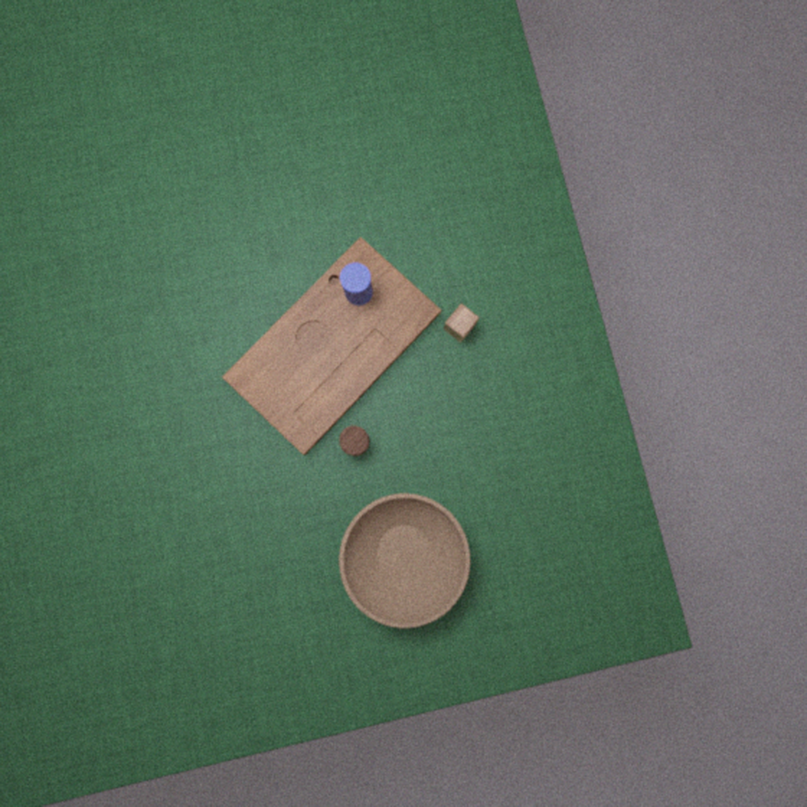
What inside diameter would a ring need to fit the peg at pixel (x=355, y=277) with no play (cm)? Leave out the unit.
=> 2.8
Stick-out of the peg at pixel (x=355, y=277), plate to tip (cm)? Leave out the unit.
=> 4.4
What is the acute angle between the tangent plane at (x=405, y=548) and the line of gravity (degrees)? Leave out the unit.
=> 90
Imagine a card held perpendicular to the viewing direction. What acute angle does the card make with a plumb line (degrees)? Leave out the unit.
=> 83
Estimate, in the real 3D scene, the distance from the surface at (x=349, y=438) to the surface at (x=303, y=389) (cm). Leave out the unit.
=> 6.9
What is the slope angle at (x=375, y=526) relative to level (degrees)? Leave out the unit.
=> 47
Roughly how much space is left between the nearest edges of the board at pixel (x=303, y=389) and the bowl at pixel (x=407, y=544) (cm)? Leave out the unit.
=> 8.4
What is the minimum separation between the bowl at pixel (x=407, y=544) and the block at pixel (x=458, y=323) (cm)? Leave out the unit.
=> 15.8
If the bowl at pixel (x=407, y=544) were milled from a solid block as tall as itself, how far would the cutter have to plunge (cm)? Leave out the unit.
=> 4.1
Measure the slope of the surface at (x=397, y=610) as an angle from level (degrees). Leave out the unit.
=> 59
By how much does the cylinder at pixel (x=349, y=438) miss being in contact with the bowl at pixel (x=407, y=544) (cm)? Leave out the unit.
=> 5.0
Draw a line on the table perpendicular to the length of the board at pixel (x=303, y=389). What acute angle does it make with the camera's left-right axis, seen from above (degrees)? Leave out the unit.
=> 38
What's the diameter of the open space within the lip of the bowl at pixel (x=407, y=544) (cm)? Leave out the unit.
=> 10.9
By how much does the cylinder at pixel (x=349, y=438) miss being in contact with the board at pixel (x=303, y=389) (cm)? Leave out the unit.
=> 1.3
